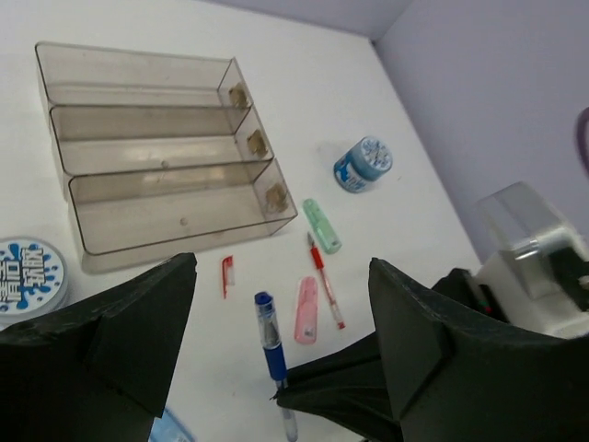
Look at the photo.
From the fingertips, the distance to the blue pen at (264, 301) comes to 3.1 cm.
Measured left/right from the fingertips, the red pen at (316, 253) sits 3.4 cm to the right.
